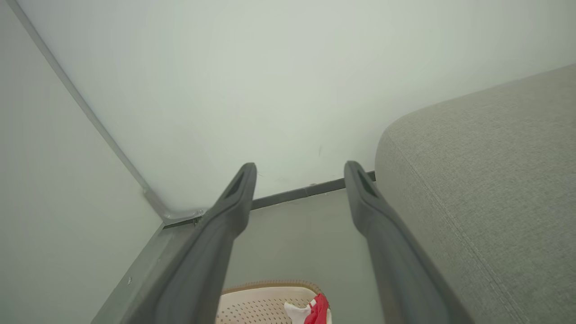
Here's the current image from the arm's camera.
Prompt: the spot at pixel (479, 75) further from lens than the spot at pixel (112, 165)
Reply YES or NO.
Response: NO

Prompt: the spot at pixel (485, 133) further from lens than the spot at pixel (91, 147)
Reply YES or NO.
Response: NO

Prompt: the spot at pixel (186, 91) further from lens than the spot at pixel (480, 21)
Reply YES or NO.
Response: YES

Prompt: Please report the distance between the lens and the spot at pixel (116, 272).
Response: ~75.9 cm

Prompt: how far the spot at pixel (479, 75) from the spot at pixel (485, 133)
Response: ~50.3 cm

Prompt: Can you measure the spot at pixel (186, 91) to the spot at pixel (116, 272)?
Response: ~67.7 cm

